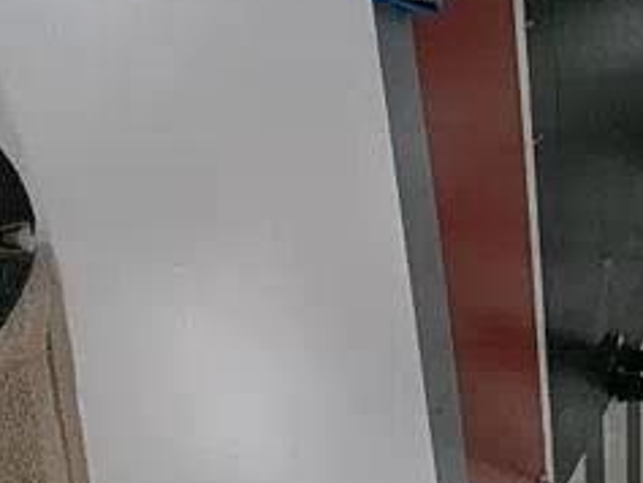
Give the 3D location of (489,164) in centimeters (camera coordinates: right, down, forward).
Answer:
(66.9, -31.6, 252.9)

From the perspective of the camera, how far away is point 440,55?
2.151 m

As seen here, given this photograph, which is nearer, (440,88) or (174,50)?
(174,50)

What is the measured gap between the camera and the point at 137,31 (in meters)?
0.238

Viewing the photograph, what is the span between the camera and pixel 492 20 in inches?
96.85

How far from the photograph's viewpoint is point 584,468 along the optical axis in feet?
12.930

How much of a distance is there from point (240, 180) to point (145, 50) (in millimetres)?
79

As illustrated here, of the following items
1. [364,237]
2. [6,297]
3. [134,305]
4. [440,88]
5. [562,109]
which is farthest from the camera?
[562,109]

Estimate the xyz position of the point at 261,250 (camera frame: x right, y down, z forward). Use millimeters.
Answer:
(-32, 5, 309)

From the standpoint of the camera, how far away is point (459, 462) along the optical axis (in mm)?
2538

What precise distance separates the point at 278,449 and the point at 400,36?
1791mm

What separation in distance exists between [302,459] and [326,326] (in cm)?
8.0

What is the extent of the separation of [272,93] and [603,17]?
385.0cm

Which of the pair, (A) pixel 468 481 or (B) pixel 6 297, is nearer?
(B) pixel 6 297

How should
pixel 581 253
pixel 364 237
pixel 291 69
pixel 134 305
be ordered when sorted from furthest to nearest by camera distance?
pixel 581 253 → pixel 364 237 → pixel 291 69 → pixel 134 305

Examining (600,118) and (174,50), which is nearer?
(174,50)

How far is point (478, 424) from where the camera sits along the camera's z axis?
265.4cm

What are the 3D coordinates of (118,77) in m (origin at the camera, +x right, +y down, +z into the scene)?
(-0.084, -0.068, 0.232)

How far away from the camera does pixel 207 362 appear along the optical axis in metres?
0.285

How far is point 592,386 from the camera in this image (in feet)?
12.985

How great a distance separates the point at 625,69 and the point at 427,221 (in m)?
2.594

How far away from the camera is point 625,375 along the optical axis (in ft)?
14.658

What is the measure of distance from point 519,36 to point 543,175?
694 mm
